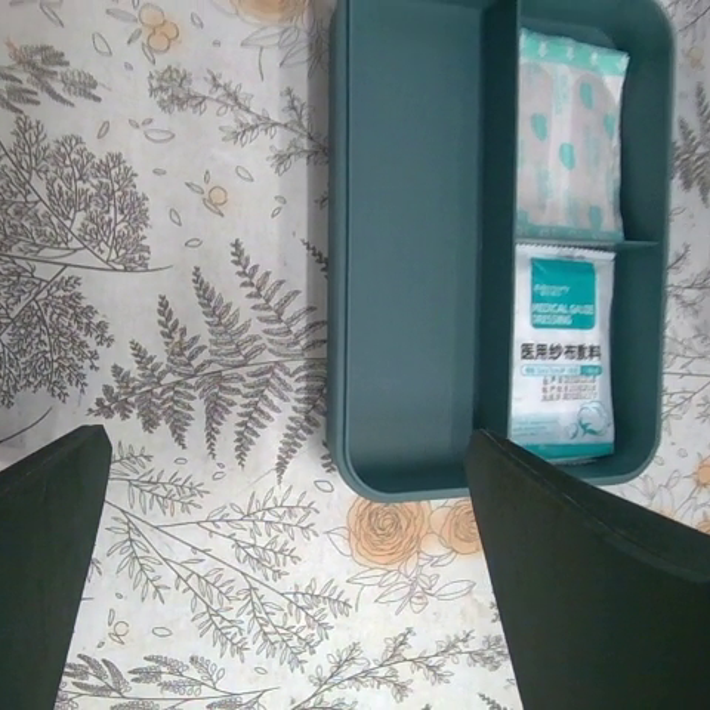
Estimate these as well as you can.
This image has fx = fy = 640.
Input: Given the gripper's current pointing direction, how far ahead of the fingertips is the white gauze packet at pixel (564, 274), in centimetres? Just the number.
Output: 13.6
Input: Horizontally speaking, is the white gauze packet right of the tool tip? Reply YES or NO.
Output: YES
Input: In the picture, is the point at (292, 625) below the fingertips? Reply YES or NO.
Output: YES
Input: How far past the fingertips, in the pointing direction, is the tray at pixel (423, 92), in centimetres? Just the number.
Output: 18.6
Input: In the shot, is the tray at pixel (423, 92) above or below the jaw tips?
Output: above
